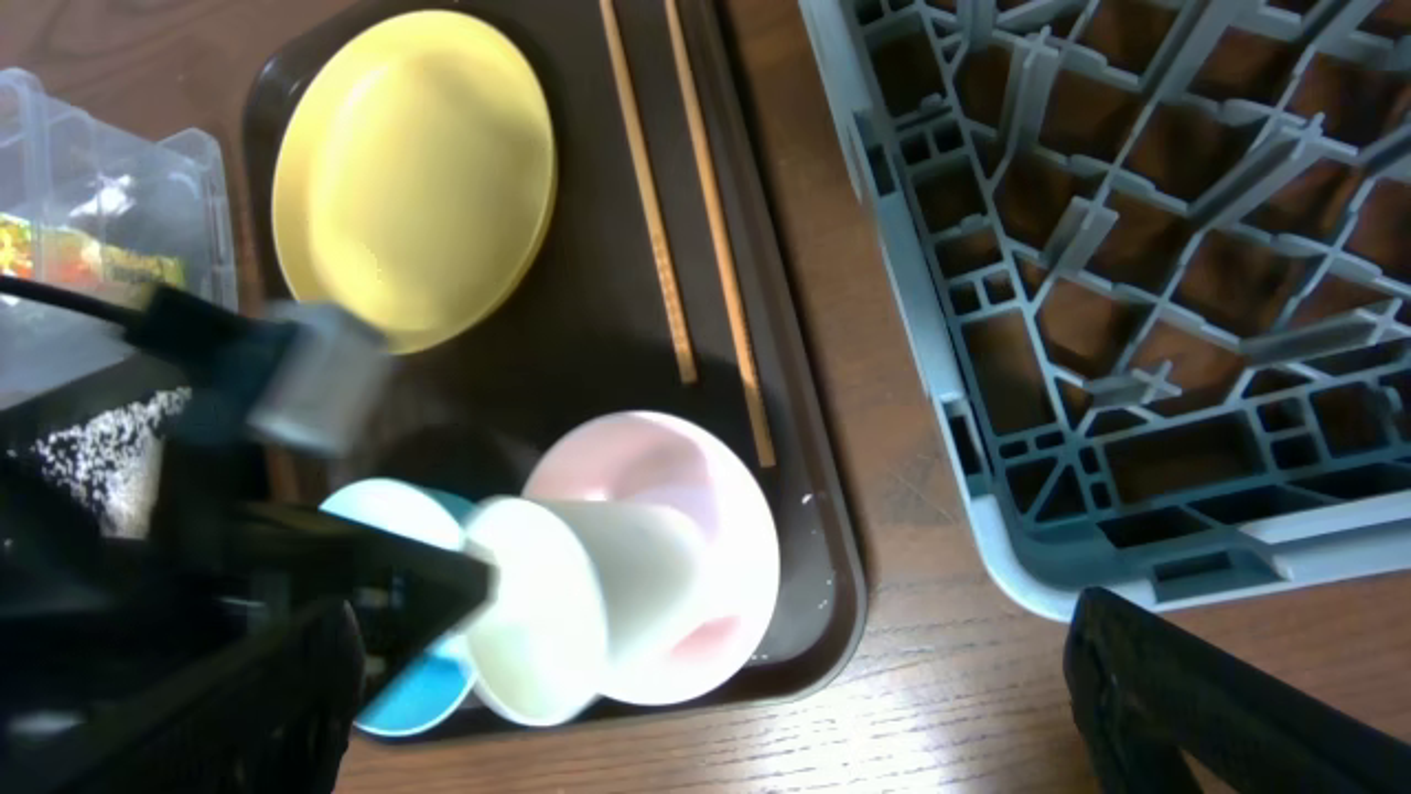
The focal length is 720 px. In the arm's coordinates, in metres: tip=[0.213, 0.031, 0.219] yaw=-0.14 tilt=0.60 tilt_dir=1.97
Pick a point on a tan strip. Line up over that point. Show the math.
Tan strip: at (673, 290)
Spot straight below the gripper: (877, 514)
Offset right in the picture ≈ -0.092 m
Offset up in the picture ≈ 0.102 m
Picture right, in the arm's axes = (cos(yaw), sin(yaw)) = (cos(-0.14), sin(-0.14)) = (0.990, -0.140)
Picture up, in the arm's axes = (-sin(yaw), cos(yaw)) = (0.140, 0.990)
Move = offset right * picture right + offset up * picture up = -0.092 * (0.990, -0.140) + 0.102 * (0.140, 0.990) = (-0.077, 0.114) m
Target = tip + move = (0.213, 0.031) + (-0.077, 0.114) = (0.136, 0.145) m
Length of the move = sqrt((-0.077)^2 + 0.114^2) = 0.138 m
Lined up already (within 0.02 m)? 0.138 >= 0.02, so no
